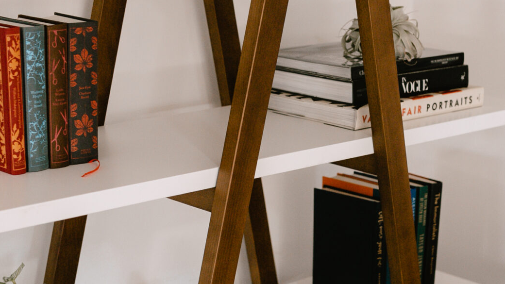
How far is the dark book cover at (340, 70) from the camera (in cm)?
154.2
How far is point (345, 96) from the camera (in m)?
1.52
